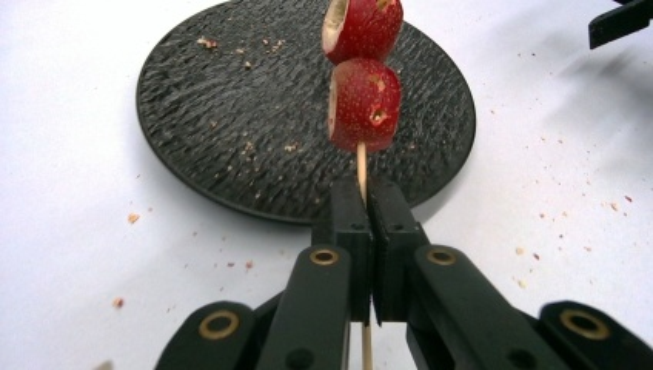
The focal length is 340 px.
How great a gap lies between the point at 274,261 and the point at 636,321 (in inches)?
7.35

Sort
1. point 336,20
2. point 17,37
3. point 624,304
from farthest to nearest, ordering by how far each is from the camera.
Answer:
point 17,37
point 624,304
point 336,20

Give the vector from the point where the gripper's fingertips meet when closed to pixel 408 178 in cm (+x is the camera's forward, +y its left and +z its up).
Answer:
(6.9, -3.5, 1.1)

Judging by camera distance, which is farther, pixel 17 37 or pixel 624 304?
pixel 17 37

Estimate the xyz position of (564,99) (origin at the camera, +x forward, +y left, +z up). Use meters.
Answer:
(0.268, -0.192, 0.069)

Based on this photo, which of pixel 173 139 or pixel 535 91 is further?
pixel 535 91

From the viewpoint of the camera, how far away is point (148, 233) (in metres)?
0.167

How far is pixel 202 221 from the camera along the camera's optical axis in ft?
0.571

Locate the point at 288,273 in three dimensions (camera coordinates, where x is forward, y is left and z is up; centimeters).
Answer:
(16.4, 1.9, -4.3)

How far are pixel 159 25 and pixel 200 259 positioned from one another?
0.202m

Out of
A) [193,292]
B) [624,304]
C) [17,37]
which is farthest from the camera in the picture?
[17,37]

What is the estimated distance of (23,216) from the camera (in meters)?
0.164

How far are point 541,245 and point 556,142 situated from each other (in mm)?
93

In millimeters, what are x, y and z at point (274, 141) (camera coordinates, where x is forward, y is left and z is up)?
(196, 30, 26)

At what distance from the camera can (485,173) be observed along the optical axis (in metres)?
0.215

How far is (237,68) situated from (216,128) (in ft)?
0.190

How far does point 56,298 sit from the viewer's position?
14.5 centimetres

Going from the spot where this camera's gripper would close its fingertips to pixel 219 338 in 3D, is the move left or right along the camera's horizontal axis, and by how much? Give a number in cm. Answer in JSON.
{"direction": "left", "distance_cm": 2.7}

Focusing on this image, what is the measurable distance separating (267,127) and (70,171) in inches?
4.32

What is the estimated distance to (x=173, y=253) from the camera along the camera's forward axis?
16.3 centimetres

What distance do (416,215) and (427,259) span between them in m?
0.127

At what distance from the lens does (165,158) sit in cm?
16.5

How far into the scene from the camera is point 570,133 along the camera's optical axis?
0.806 feet

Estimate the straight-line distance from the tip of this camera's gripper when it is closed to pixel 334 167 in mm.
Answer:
77

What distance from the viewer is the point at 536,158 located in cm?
22.8

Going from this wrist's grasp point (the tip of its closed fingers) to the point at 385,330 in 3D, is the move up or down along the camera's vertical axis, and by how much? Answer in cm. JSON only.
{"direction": "down", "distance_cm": 5.9}

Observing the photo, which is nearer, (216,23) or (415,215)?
(415,215)
